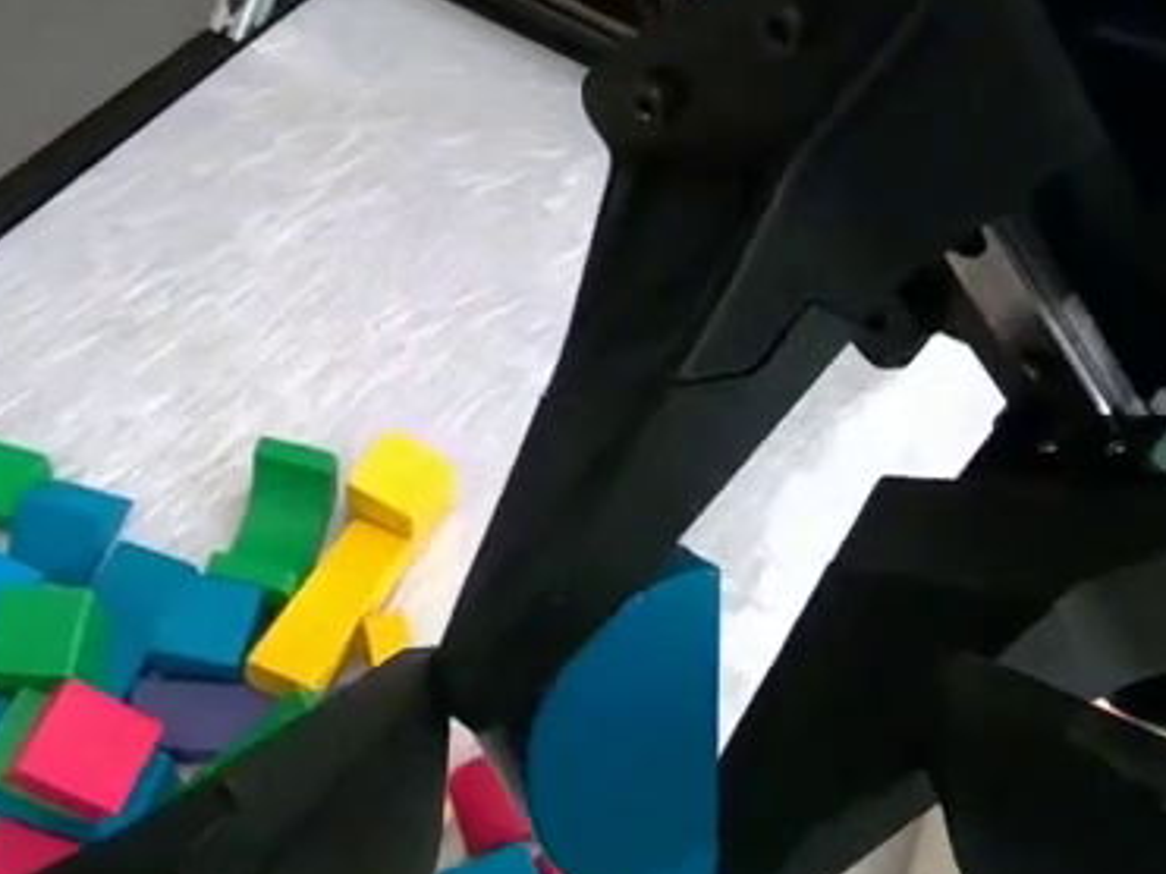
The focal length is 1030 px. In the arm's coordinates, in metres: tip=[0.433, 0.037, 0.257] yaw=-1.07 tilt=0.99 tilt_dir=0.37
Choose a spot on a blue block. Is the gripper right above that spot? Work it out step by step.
Blue block: pixel (630, 734)
Going straight down, the gripper lands at: (680, 701)
Offset right in the image ≈ -0.008 m
Offset up in the image ≈ -0.008 m
Image right, in the arm's axes = (cos(yaw), sin(yaw)) = (cos(-1.07), sin(-1.07)) = (0.480, -0.877)
Image up, in the arm's axes = (-sin(yaw), cos(yaw)) = (0.877, 0.480)
Move = offset right · image right + offset up · image up = -0.008 · (0.480, -0.877) + (-0.008) · (0.877, 0.480) = (-0.011, 0.003) m
New position = tip + move = (0.433, 0.037) + (-0.011, 0.003) = (0.422, 0.040) m
Length of the move = √((-0.011)² + 0.003²) = 0.011 m
Lined up (within 0.02 m)? 0.011 < 0.02, so yes
